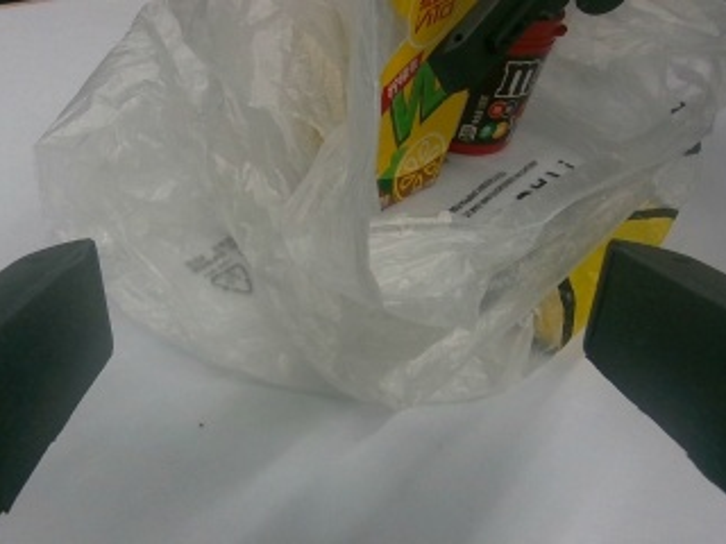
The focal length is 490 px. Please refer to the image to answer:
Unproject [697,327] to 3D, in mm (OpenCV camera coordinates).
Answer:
(45, 8, 71)

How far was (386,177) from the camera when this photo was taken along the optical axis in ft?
0.737

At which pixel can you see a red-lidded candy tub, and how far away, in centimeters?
(504, 107), 27.1 centimeters

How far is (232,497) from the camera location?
0.444ft

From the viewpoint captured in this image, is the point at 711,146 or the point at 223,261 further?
the point at 711,146

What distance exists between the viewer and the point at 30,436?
63 mm

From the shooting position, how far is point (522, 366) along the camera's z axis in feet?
0.601

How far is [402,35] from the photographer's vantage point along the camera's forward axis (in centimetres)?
17.5

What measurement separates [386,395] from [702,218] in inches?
9.41

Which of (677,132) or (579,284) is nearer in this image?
(579,284)

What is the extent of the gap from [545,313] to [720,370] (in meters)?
0.117

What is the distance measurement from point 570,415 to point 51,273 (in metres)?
0.168

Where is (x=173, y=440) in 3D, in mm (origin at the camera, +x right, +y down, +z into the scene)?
(-57, 51, 144)

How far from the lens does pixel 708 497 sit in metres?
0.167

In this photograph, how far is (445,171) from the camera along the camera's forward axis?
27.2 cm

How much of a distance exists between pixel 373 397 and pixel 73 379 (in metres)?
0.087

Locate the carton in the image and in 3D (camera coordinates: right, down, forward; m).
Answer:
[416,125], at (0.022, -0.063, 0.216)

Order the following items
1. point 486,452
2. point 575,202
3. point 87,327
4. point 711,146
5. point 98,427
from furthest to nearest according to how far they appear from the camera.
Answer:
point 711,146, point 575,202, point 486,452, point 98,427, point 87,327

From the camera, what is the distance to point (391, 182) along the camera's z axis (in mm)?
229

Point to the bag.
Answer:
[266, 227]
